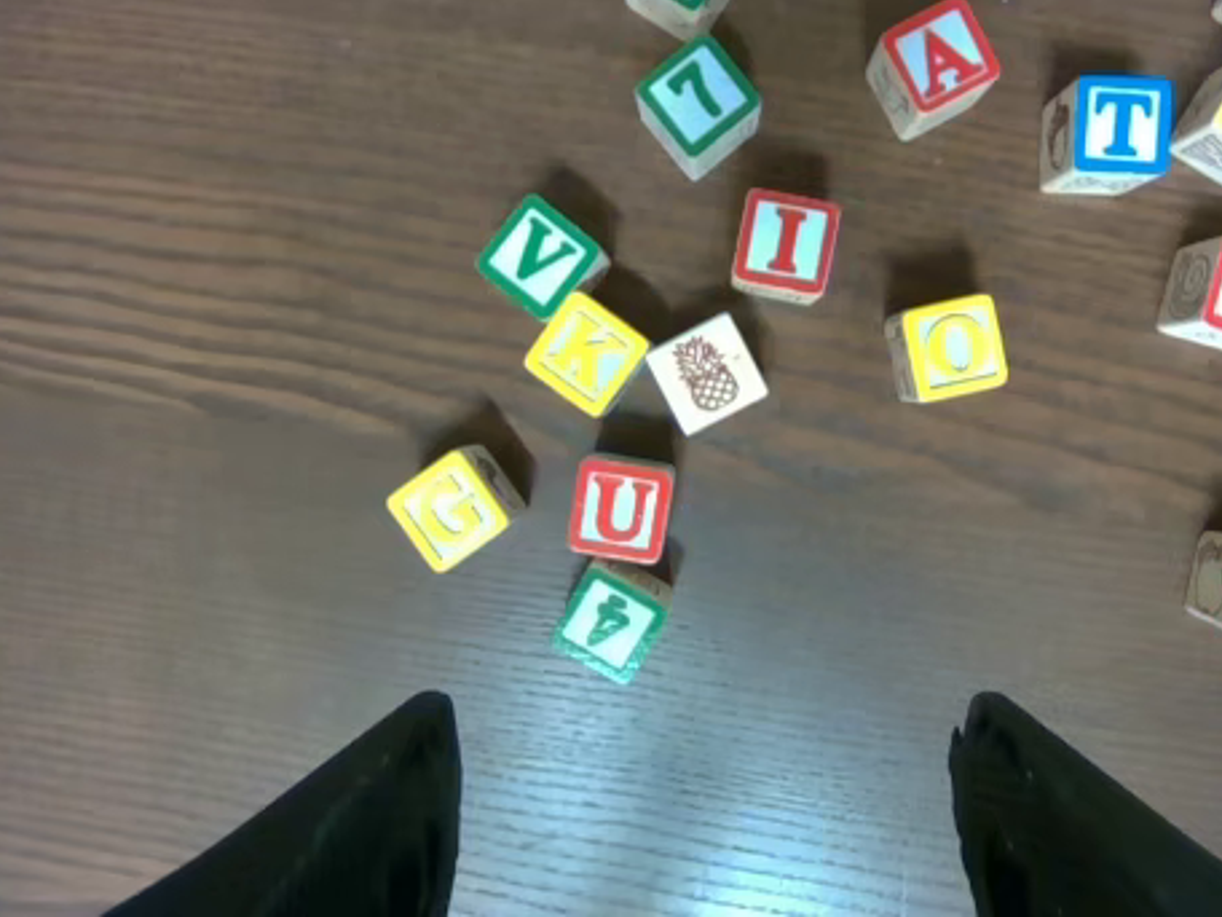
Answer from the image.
Prompt: If the yellow-faced cube at (947, 339) and the yellow cube at (459, 502) got mixed up and traded places, where would the yellow-faced cube at (947, 339) sit relative to the yellow cube at (459, 502) afterward, right or left?
Response: left

Prompt: If the photo is trimmed a little at a time from the top, which of the yellow-faced cube at (947, 339) or the yellow cube at (459, 502) gets cut off first?
Response: the yellow-faced cube

Prompt: In image terms, which way, left or right, should the gripper shift to go from the pineapple-picture cube at (703, 365) over to the yellow-faced cube at (947, 339)?
Response: right

Prompt: To set a block down between the yellow cube at (459, 502) and the pineapple-picture cube at (703, 365) in the image, which side of the yellow cube at (459, 502) should it go on, left or right?
Response: right

